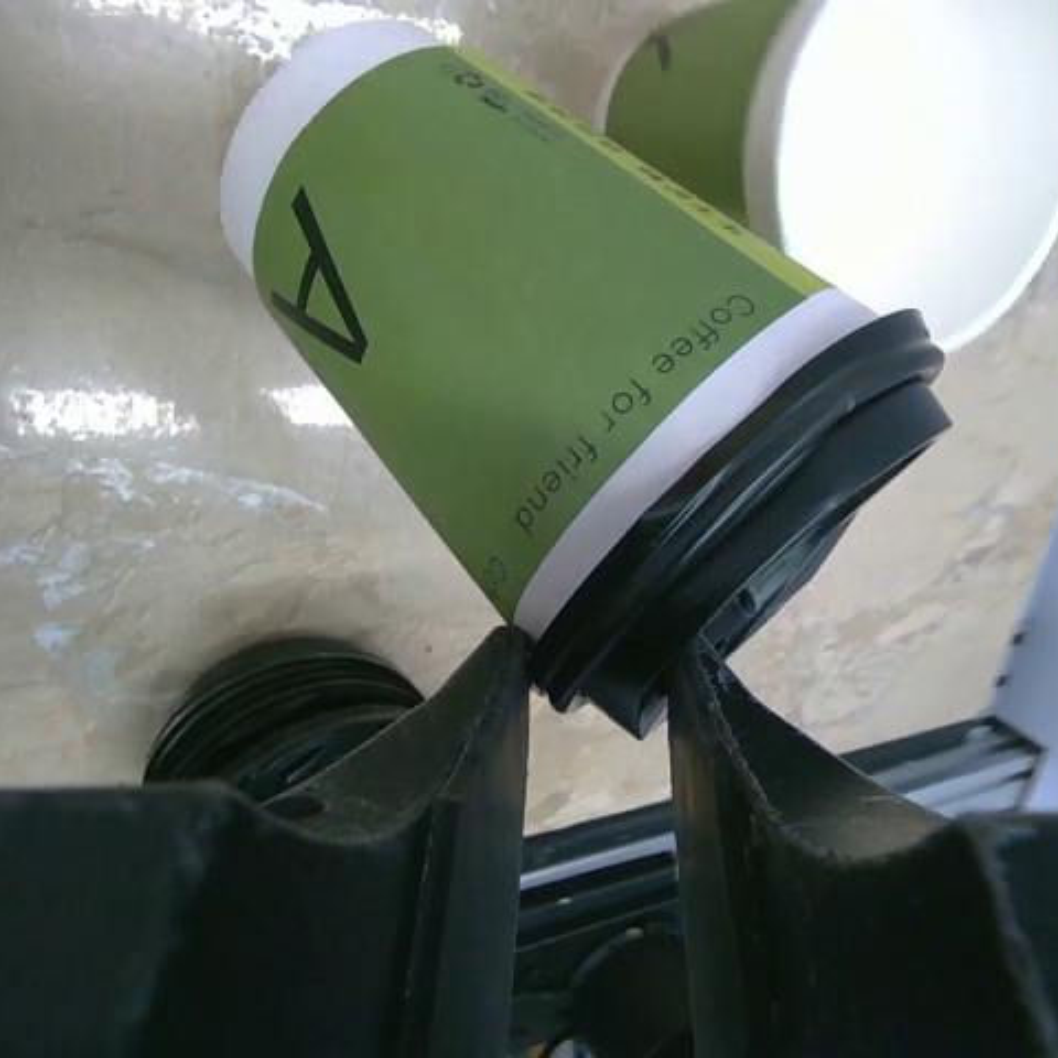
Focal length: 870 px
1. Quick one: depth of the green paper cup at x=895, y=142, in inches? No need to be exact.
About 7 inches
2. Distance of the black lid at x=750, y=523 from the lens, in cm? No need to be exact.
About 12 centimetres
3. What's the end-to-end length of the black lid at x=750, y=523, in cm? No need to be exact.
About 8 centimetres
